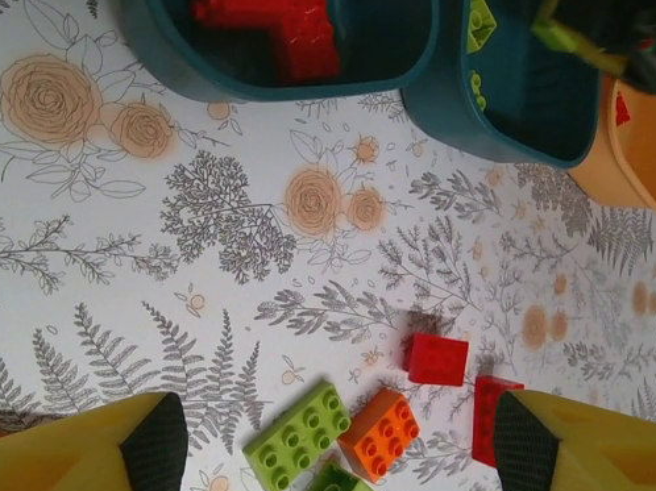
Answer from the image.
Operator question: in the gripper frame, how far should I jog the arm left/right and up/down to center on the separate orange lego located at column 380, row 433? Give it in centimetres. 2.8 centimetres right, then 18.0 centimetres down
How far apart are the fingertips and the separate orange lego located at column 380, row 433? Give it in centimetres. approx. 24.1 centimetres
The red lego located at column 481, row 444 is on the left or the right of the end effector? right
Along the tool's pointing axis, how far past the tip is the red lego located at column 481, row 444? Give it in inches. approx. 8.4 inches
